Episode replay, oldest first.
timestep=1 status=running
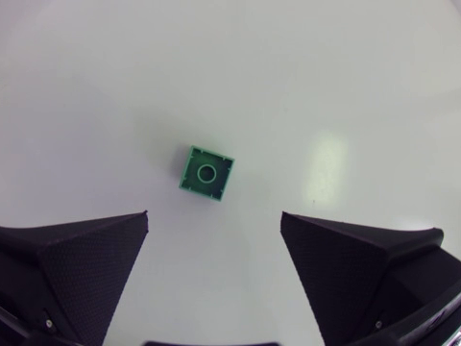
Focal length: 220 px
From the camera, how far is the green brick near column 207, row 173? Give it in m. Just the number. 0.157
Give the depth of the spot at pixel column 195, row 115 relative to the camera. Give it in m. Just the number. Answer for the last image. 0.168
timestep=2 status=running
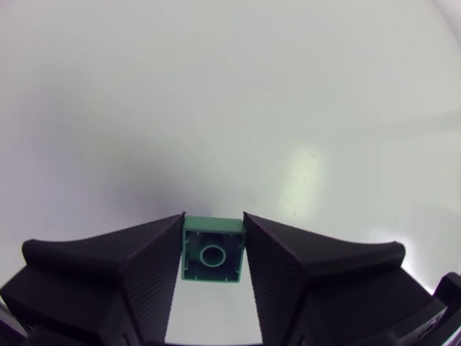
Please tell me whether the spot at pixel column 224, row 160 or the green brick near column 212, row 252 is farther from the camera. spot at pixel column 224, row 160
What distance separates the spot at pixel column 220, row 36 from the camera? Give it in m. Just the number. 0.138
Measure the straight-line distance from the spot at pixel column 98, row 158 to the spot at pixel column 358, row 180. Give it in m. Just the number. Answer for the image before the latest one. 0.236
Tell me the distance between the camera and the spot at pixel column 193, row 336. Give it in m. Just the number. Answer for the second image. 0.143
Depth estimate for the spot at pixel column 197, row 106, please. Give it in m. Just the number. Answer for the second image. 0.137
